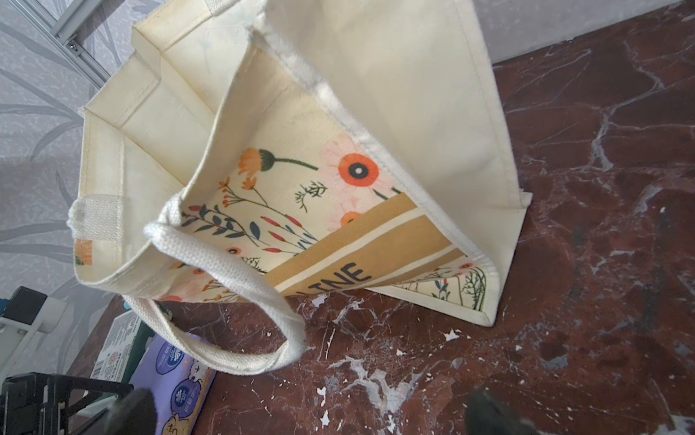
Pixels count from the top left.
- What's the z-distance of the point at column 587, row 225 from the camera, in centimeters? Number only.
= 31.7
- farther from camera: the point at column 172, row 339 than the point at column 541, row 304?
= No.
- Hey, which is nearer the camera, the point at column 406, row 272 or the point at column 516, row 36?
= point at column 406, row 272
- What is the distance between the camera and the point at column 452, row 244, in centimeters? Number only.
= 25.3
